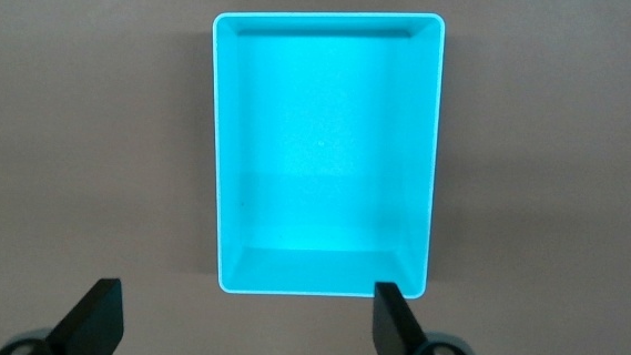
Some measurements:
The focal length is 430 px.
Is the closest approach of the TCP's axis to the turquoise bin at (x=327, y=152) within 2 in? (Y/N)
N
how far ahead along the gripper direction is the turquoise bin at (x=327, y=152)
roughly 15.9 in
